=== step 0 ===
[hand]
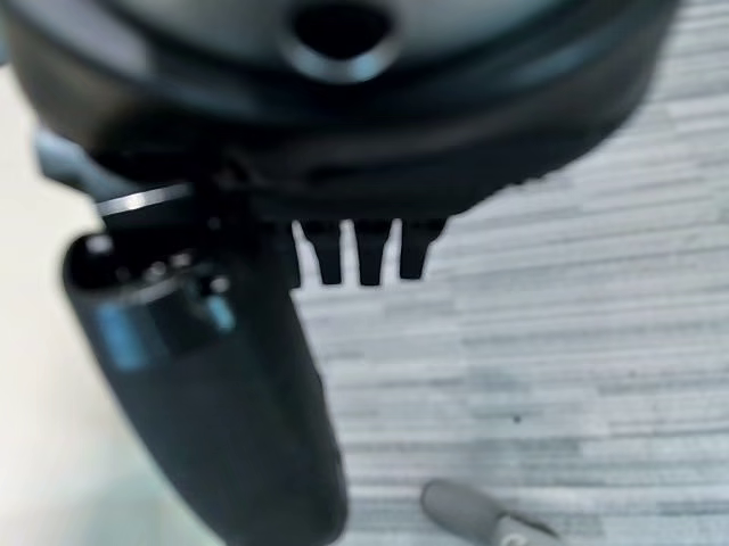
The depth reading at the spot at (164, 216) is 0.061 m.
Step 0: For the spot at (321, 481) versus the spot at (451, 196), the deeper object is the spot at (321, 481).
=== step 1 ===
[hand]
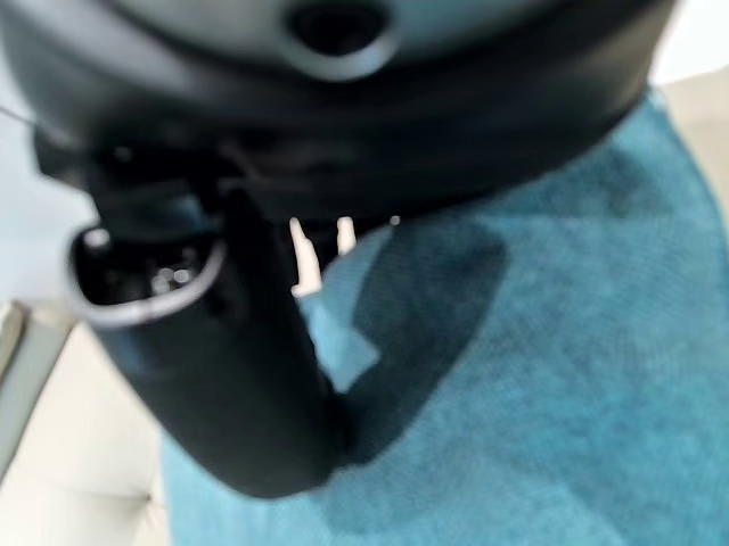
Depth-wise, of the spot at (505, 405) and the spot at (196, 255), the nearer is the spot at (196, 255).
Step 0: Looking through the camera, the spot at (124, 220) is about 0.061 m away.
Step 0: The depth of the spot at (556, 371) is 0.595 m.
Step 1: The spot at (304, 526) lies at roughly 0.099 m from the camera.
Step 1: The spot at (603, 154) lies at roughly 0.083 m from the camera.
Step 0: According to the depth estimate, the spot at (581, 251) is 0.660 m from the camera.
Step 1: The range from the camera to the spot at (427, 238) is 0.088 m.
